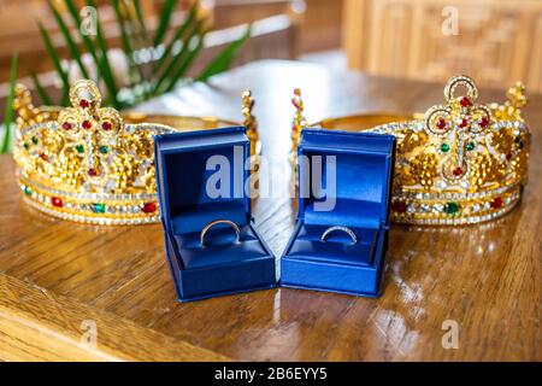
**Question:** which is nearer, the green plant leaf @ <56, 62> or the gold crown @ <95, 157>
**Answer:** The gold crown is in front.

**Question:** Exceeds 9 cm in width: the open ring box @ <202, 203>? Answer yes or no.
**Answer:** no

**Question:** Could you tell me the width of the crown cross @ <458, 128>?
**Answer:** My estimate is 3.9 cm.

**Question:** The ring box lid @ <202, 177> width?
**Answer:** About 6.0 cm across.

